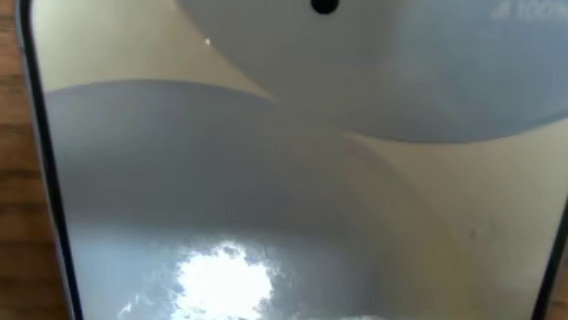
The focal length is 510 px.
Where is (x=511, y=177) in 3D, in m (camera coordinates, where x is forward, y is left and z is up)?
(0.070, -0.032, -0.002)

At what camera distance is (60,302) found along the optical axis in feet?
0.290

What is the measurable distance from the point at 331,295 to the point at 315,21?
0.041 metres

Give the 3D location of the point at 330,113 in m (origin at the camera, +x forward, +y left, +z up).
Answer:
(0.068, -0.006, 0.006)

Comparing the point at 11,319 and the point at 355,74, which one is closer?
the point at 355,74

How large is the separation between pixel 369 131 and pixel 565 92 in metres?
0.026

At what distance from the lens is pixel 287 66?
6.6 cm

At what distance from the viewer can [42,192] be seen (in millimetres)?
80

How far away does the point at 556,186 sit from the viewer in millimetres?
71

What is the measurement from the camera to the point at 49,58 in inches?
2.68

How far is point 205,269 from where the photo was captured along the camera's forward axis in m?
0.077

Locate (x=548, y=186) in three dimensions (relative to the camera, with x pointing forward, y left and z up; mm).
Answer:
(71, -37, -4)

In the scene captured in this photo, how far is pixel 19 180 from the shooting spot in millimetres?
80

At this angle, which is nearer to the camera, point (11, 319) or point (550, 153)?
point (550, 153)

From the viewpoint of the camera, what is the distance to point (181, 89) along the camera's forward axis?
0.068 metres

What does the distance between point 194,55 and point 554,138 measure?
0.162 feet

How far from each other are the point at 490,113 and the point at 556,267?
1.14 inches

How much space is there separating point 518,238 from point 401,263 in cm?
1.7

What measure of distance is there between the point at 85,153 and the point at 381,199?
42mm

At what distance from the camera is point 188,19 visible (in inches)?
2.57
